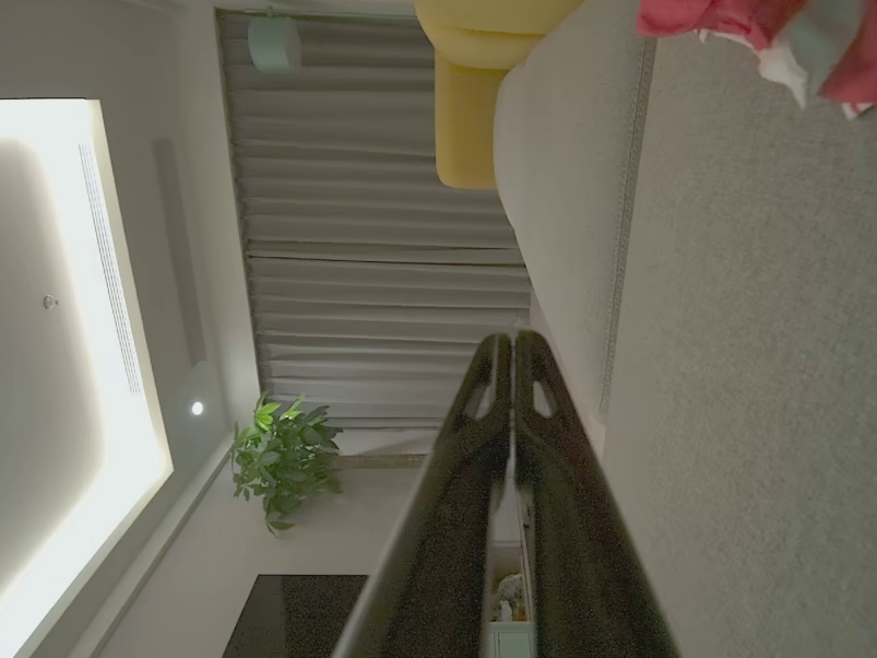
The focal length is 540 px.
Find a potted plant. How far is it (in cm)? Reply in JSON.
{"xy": [285, 448], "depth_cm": 332.2}
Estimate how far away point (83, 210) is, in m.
2.856
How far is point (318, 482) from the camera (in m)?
3.430
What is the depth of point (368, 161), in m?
3.654
